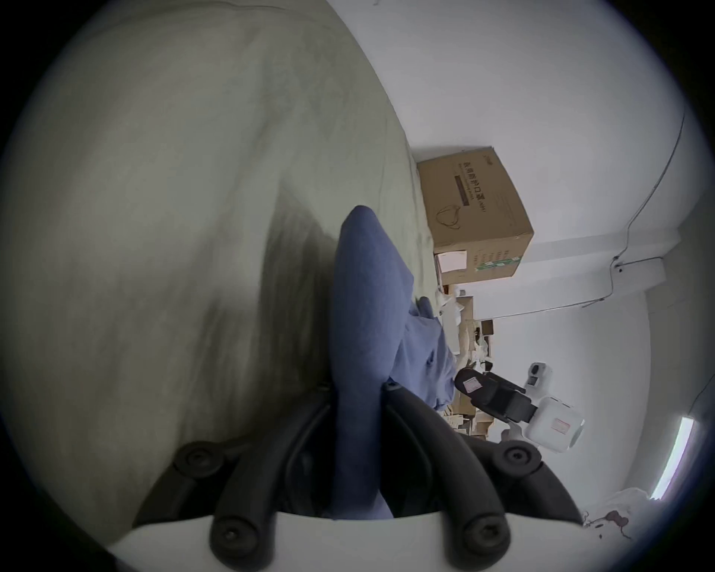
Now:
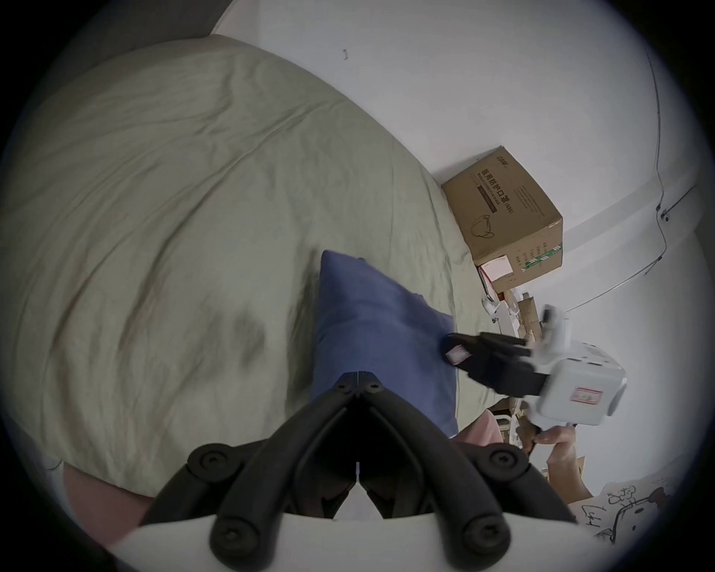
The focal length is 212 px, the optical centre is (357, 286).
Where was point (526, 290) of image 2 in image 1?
[466, 288]
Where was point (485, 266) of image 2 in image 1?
[442, 256]
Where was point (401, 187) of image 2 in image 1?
[391, 142]
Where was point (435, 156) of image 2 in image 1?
[423, 134]
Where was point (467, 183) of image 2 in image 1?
[445, 168]
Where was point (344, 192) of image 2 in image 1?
[340, 105]
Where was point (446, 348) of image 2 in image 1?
moved
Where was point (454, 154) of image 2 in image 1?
[441, 137]
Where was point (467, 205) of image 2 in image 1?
[439, 190]
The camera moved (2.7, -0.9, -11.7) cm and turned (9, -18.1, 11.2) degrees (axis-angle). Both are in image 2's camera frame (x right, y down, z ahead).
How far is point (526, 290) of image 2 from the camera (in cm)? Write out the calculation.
Match in image 1: (466, 288)
Lens distortion: too large to triangulate
Depth: about 217.3 cm
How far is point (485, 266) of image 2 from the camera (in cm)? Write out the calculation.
Match in image 1: (442, 256)
Lens distortion: too large to triangulate
Depth: about 91.7 cm
